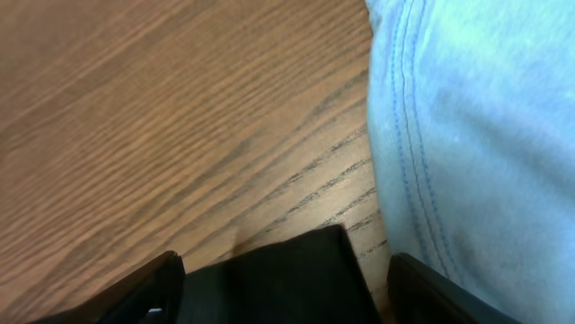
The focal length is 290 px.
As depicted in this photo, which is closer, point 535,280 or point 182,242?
point 535,280

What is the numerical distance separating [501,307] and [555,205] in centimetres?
3.8

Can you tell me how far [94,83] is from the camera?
176 millimetres

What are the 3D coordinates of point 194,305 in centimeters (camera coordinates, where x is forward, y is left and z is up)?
(13.1, 4.1, -6.5)

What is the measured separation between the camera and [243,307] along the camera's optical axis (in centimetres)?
12.4

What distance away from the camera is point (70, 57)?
18.7cm

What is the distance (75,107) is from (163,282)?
0.497 ft

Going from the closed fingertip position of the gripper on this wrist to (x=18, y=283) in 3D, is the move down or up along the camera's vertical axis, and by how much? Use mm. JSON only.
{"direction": "down", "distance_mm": 36}

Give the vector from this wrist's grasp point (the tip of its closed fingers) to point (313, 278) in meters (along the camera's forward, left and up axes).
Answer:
(0.023, -0.012, -0.013)

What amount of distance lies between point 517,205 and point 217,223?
0.384ft

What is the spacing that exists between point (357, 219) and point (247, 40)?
102 mm

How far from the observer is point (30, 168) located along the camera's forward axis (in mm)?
180

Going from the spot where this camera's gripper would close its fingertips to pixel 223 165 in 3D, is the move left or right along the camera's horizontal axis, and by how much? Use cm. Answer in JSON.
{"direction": "left", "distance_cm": 2.9}

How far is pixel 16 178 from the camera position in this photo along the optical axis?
18.2cm

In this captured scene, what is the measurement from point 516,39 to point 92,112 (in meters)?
0.211

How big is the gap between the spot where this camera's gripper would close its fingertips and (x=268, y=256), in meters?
0.031

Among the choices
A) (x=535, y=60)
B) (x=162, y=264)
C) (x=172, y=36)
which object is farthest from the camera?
(x=172, y=36)

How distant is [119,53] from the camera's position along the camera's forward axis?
17.4 cm

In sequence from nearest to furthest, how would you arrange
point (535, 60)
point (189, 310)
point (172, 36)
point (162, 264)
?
point (162, 264) → point (535, 60) → point (189, 310) → point (172, 36)

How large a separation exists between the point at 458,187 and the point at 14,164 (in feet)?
0.820

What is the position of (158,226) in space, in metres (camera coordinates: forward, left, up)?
(0.144, 0.063, -0.032)

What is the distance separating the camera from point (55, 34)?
0.644 ft

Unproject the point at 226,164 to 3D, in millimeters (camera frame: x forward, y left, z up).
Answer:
(139, 28, -2)

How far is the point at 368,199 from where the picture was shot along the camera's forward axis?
117 mm

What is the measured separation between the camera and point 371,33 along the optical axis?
5.05 inches

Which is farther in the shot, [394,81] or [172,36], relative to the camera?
[172,36]

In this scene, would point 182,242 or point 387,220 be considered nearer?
point 387,220
